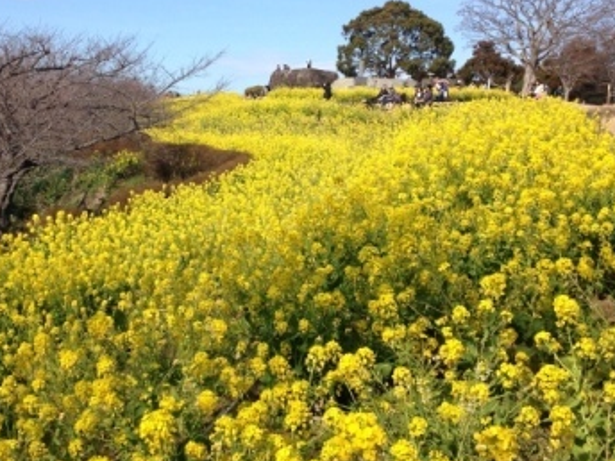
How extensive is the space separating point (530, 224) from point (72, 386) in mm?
2847

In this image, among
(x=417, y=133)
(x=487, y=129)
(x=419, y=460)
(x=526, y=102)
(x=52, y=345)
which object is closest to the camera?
(x=419, y=460)

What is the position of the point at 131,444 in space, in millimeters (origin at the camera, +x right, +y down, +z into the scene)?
(-776, 943, 3706)

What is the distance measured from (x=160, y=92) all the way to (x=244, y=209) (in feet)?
18.2

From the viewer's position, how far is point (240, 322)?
190 inches

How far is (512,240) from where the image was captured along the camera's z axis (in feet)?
17.0

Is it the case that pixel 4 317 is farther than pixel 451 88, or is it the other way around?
pixel 451 88

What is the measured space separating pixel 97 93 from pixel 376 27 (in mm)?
43868

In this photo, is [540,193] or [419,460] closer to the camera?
[419,460]

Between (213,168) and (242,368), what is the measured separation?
1176cm

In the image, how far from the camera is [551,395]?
316cm

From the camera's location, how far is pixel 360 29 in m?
55.6

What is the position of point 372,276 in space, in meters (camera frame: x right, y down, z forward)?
(0.36, 0.25, 4.75)

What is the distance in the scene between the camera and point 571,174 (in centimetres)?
619

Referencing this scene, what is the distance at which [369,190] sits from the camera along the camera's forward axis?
688 cm

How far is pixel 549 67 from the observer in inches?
1618

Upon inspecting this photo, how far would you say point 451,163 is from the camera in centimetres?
807

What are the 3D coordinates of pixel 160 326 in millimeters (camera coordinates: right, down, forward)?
(-851, 552, 4851)

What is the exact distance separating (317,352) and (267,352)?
74 centimetres

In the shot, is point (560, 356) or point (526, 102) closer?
point (560, 356)

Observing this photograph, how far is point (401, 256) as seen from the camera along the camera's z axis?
491 cm

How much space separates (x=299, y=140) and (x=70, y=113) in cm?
610

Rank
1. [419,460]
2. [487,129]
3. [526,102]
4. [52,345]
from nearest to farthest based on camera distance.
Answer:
[419,460] < [52,345] < [487,129] < [526,102]
